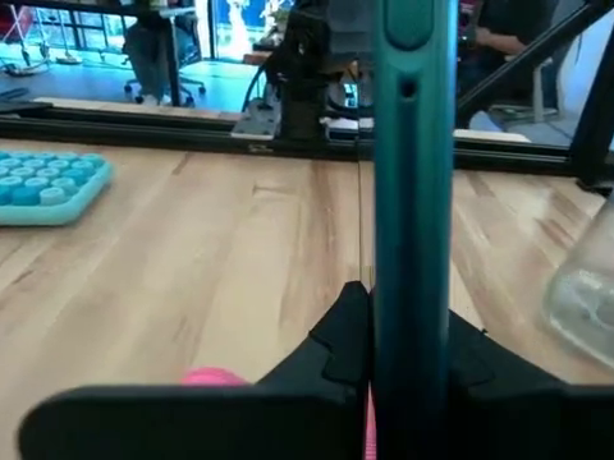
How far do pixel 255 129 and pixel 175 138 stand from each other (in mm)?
93

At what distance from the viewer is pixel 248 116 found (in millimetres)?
548

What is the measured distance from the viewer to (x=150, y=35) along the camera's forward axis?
2.979 m

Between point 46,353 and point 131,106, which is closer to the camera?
point 46,353

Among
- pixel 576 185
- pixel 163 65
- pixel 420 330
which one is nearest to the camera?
pixel 420 330

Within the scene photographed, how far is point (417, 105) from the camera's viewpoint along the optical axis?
0.055 m

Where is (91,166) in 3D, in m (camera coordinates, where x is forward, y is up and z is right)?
(0.394, 0.057, -0.194)

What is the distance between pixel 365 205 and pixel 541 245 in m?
0.168

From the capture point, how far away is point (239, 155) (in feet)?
1.658

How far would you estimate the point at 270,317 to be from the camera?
0.878 feet

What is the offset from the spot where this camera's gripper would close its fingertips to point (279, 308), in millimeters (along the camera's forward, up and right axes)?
(167, -32, -38)

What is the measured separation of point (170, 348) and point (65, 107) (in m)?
0.450

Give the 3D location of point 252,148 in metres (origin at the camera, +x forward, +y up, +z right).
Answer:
(0.504, 0.097, -0.063)

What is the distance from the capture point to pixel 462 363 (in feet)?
0.206

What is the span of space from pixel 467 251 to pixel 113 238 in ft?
0.948

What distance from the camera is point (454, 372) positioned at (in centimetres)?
6.2

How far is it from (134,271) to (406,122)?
28.5cm

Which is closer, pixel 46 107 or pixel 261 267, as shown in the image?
pixel 261 267

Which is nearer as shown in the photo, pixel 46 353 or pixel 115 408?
pixel 115 408

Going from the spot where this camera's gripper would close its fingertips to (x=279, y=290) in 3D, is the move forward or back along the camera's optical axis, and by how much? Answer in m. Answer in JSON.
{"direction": "forward", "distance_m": 0.183}

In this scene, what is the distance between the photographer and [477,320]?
0.269 metres

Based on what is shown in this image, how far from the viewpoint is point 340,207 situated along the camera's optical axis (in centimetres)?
40.3

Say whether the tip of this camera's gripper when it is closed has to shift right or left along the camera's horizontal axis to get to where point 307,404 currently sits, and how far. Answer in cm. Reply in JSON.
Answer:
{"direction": "left", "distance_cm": 2.1}

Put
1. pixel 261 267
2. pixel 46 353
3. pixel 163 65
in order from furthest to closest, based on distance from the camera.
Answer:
pixel 163 65 → pixel 261 267 → pixel 46 353

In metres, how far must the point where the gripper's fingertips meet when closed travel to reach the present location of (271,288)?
0.192

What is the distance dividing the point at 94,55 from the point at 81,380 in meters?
4.525

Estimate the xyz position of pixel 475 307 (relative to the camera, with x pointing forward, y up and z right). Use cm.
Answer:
(28.1, -5.5, 11.9)
